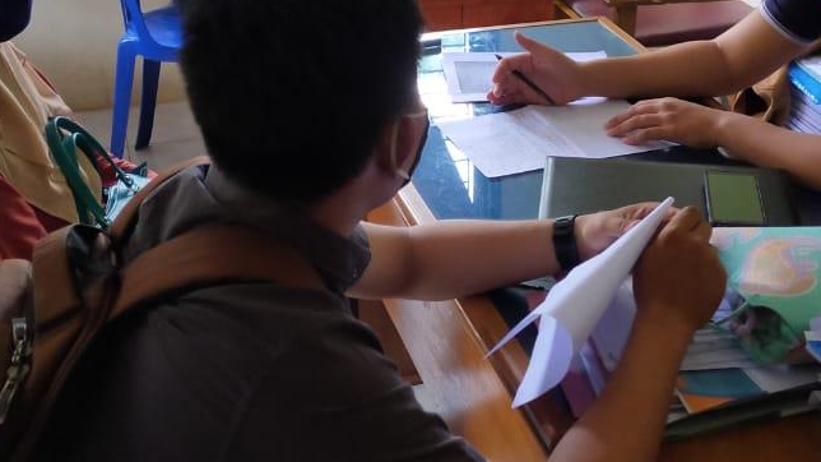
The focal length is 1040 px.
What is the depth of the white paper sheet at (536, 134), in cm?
146.4
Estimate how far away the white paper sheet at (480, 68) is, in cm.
165.4
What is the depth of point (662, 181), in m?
1.284
